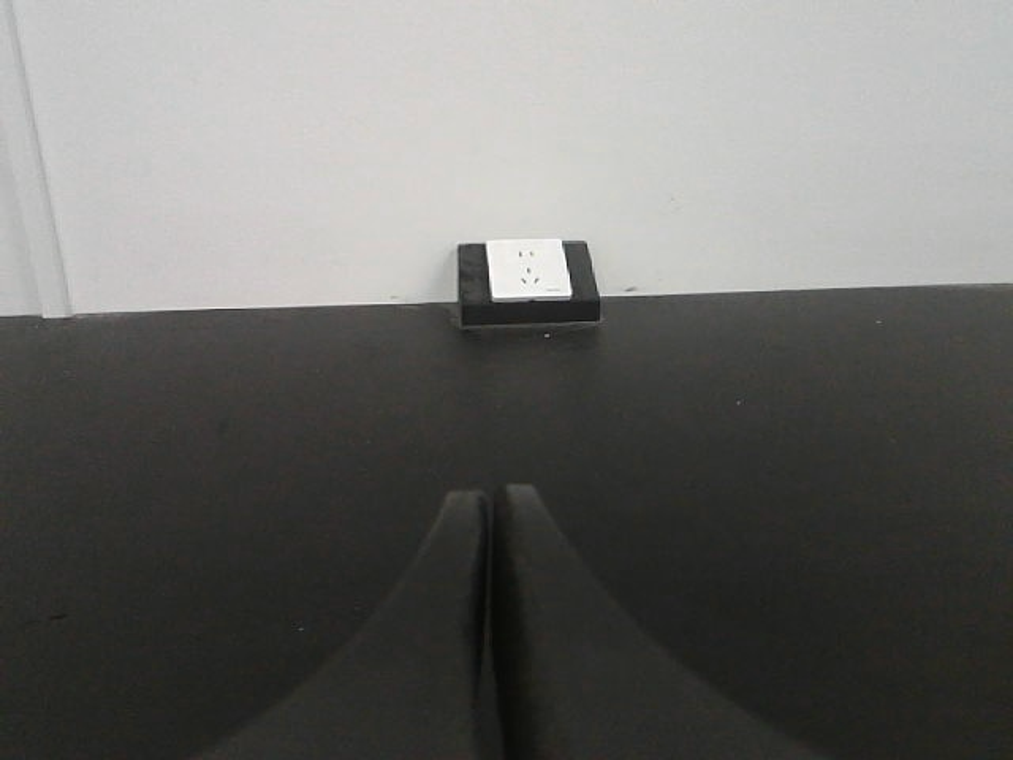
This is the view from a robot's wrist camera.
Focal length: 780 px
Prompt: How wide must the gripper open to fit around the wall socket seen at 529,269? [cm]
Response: 8.3 centimetres

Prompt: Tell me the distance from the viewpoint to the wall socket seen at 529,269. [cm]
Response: 82.7 centimetres

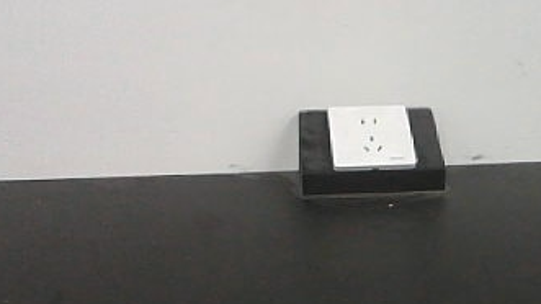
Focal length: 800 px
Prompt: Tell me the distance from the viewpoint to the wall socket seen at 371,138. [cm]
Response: 83.1 centimetres

